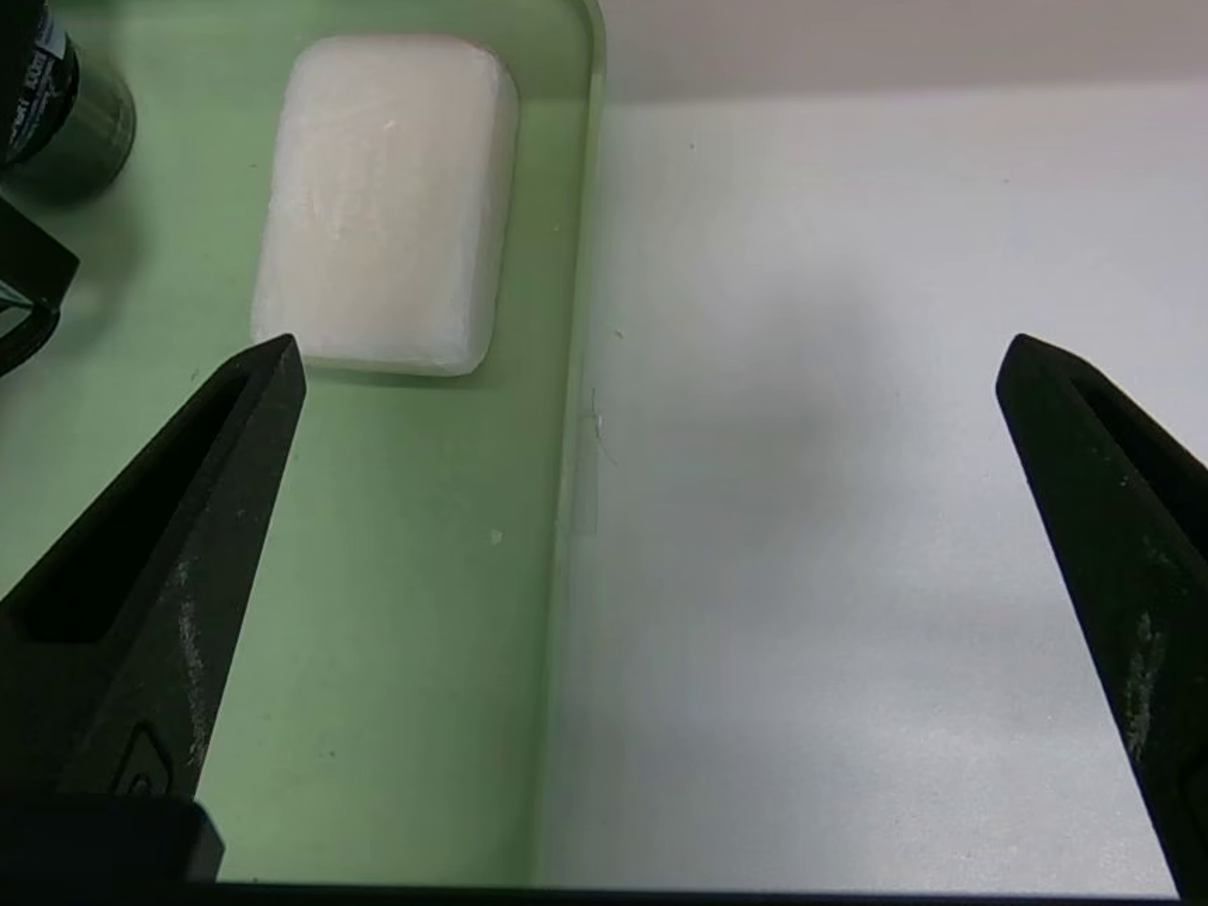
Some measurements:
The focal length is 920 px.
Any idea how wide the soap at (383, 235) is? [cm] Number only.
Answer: 5.9
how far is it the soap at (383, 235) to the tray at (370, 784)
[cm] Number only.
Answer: 13.8
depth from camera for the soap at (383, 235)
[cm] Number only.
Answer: 22.4
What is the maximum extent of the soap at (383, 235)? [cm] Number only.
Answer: 8.6
